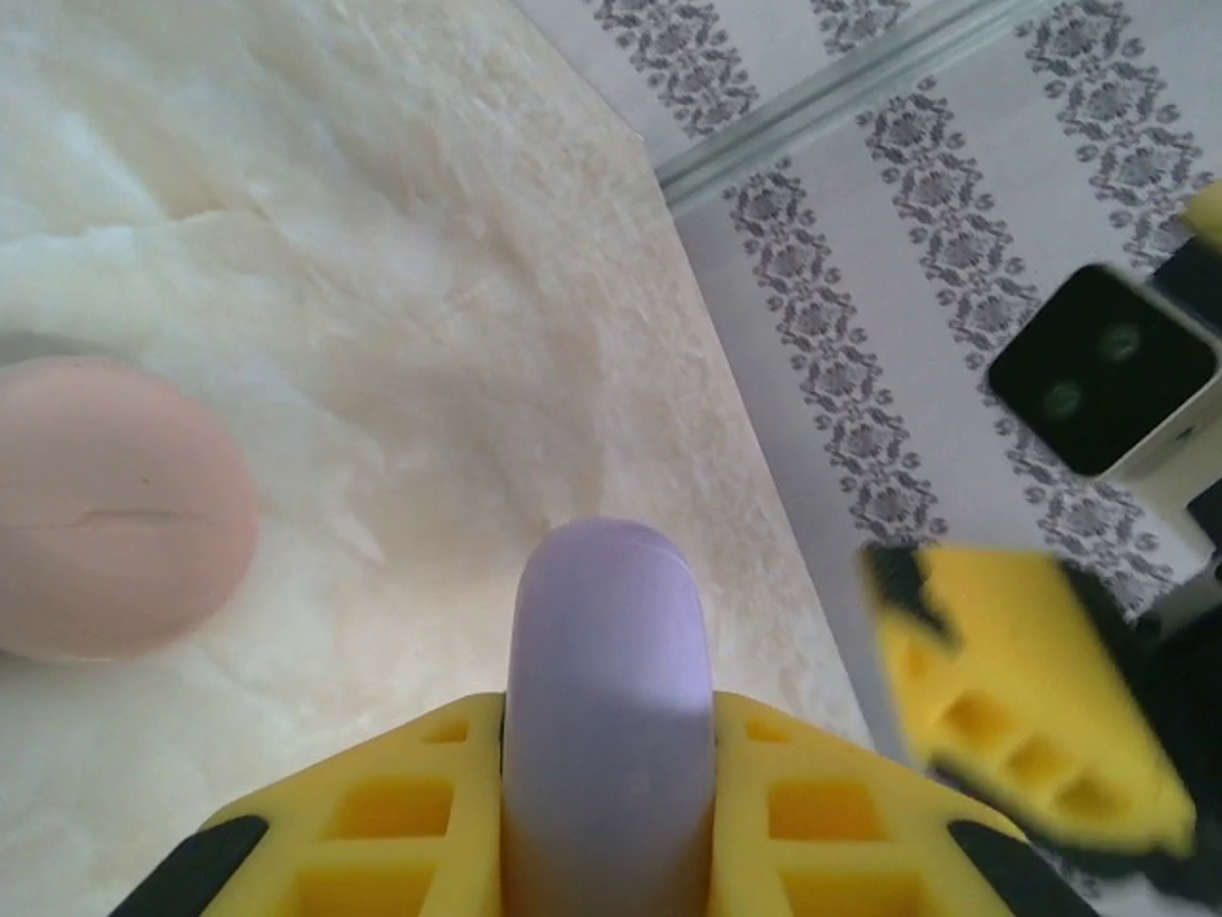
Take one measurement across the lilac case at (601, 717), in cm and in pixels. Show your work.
True size ~ 2.0 cm
Edge pixels: (505, 717), (715, 717)
Size in the image = 715 - 505 = 210 px
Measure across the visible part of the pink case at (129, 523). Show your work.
True size ~ 4.7 cm
Edge pixels: (129, 367), (129, 654)
Size in the image = 654 - 367 = 287 px
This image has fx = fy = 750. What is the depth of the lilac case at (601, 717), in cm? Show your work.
Depth = focal length * true size / size in the image = 750 * 2.0 / 210 = 7.1 cm
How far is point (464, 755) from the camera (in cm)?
7.4
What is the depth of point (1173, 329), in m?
0.17
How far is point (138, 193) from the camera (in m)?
0.16
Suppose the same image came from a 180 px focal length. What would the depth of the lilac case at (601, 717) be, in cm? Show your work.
Depth = focal length * true size / size in the image = 180 * 2.0 / 210 = 1.7 cm
